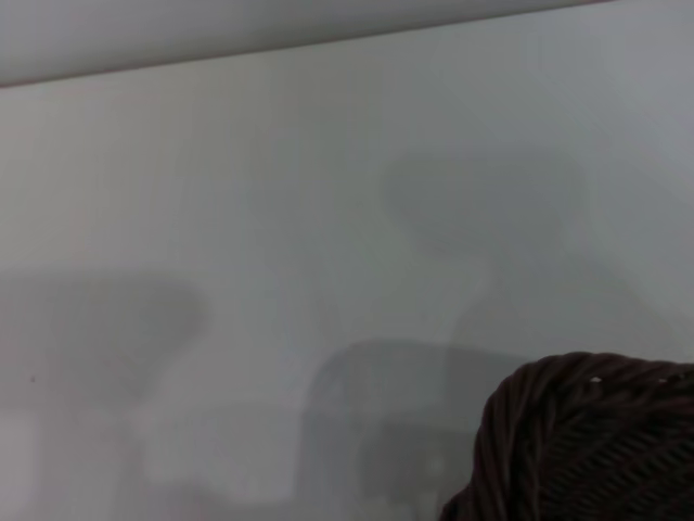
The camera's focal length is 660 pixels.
What's the additional depth of point (671, 80) compared with point (80, 194)? No need to be exact.
=> 78 mm
What's the additional depth of point (500, 45) compared with point (438, 332)? No need to be exact.
=> 90 mm
Tell me the distance between the camera and point (374, 392). No need to be exact.
=> 260 mm
how far away is point (33, 422) from the camera in this shot
No need to be exact.
=> 233 mm
what depth is point (335, 434) at
No need to be exact.
=> 249 mm
Work out how far point (80, 194) is from point (374, 392). No need to be exact.
=> 145 mm
